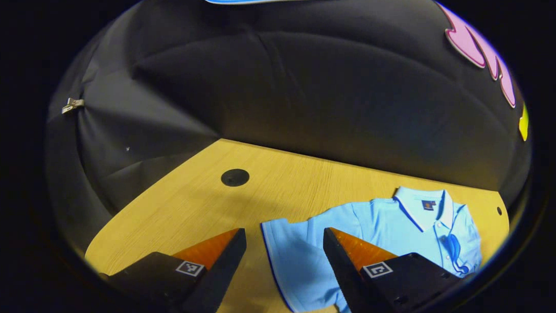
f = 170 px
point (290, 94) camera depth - 23.9 cm
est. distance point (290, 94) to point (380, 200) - 24.7 cm
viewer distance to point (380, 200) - 22.5 cm
